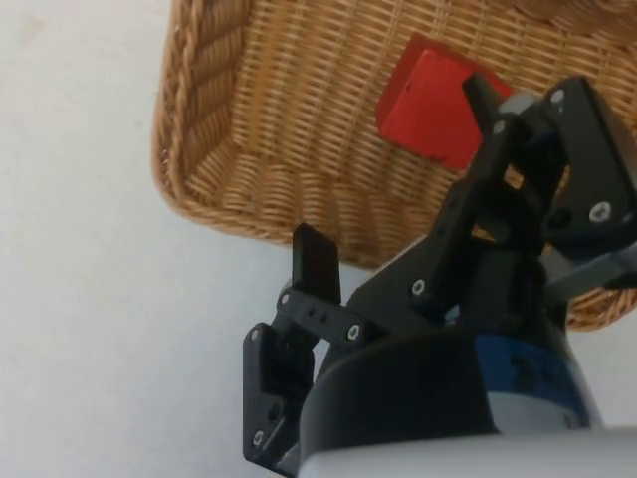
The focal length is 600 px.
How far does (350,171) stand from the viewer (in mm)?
386

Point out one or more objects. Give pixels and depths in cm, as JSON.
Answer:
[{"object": "block", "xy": [433, 105], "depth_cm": 31.2}]

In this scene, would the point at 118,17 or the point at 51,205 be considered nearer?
the point at 118,17

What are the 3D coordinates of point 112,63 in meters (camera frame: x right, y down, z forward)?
(-0.123, -0.110, 0.361)

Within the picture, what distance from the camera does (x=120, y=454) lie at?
20.90 inches

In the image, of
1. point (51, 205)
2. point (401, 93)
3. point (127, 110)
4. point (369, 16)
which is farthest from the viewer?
point (51, 205)

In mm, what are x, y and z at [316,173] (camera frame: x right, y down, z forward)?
(-3, -48, 384)

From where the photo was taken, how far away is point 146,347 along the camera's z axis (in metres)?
0.470

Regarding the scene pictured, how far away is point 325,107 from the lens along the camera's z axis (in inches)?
14.37

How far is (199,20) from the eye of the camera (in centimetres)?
30.1

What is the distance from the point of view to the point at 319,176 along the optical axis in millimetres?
383

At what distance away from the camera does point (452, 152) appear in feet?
1.068

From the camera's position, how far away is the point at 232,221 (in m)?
0.345

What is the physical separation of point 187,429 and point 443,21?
376 millimetres

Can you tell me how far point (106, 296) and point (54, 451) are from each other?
7.10 inches

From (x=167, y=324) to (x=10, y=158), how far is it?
15.7cm

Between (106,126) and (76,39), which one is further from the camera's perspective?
(106,126)

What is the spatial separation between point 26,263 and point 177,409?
0.551 feet
